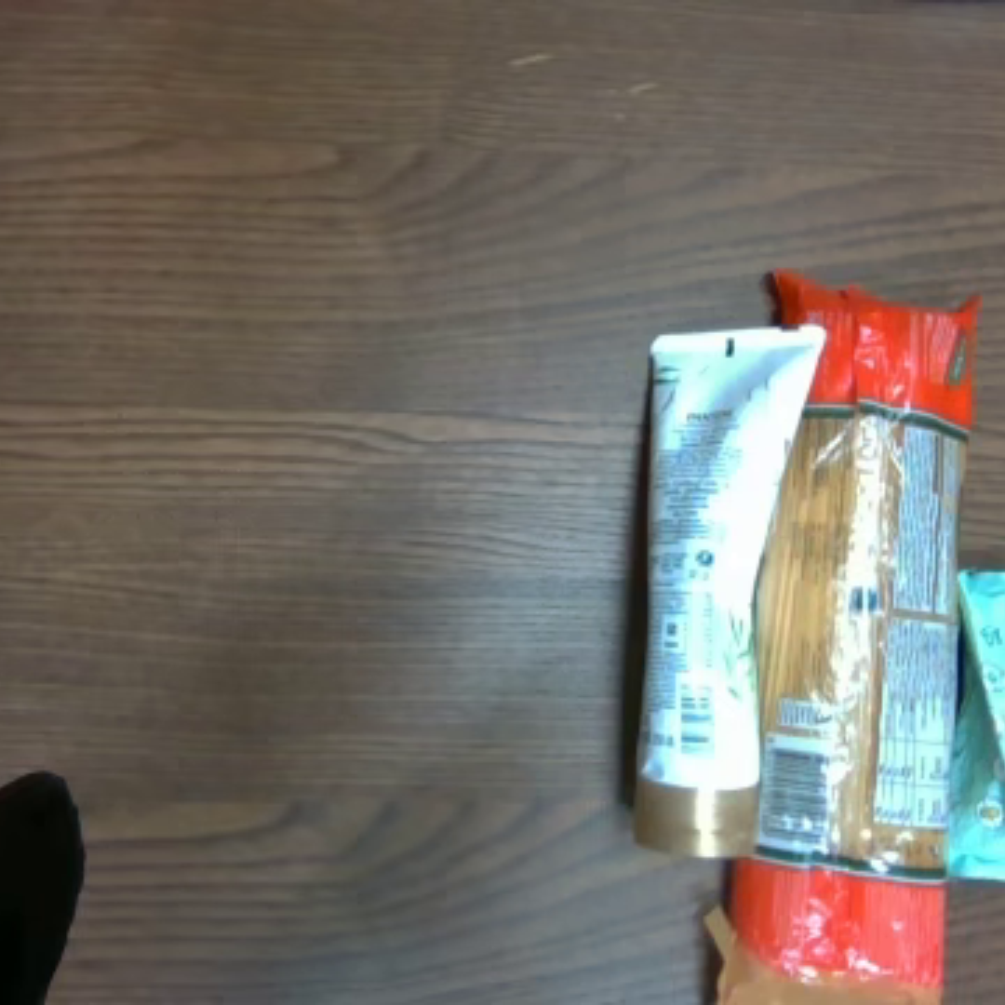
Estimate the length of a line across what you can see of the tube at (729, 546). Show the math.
True size ≈ 20.8 cm
Edges: (718, 856), (737, 332)
Size in the image = √((737 − 718)² + (856 − 332)²) = 524 px
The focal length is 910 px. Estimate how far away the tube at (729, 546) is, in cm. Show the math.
Distance = focal length × true size ÷ size in the image = 910 × 20.8 ÷ 524 = 36.1 cm
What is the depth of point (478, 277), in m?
0.402
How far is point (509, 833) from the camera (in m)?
0.373
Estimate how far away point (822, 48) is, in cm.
43.3
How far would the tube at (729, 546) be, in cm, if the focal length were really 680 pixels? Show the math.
Distance = focal length × true size ÷ size in the image = 680 × 20.8 ÷ 524 = 27.0 cm
